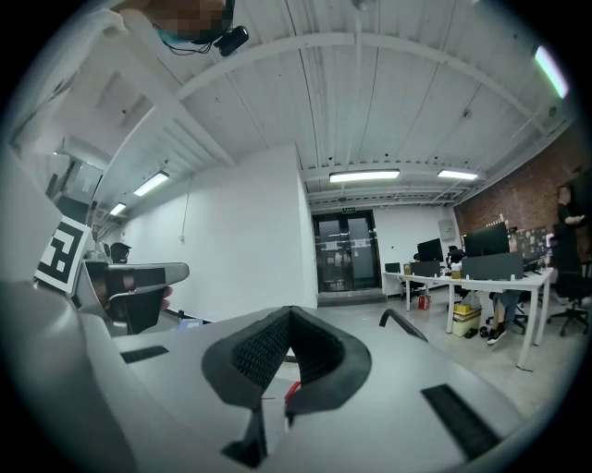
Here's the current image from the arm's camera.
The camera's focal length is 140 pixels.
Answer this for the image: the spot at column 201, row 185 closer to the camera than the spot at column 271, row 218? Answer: no
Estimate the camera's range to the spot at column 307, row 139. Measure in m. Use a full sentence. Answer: The distance from the camera to the spot at column 307, row 139 is 1.73 meters.
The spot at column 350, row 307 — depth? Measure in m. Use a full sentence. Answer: Seen from the camera, the spot at column 350, row 307 lies at a depth of 3.01 meters.
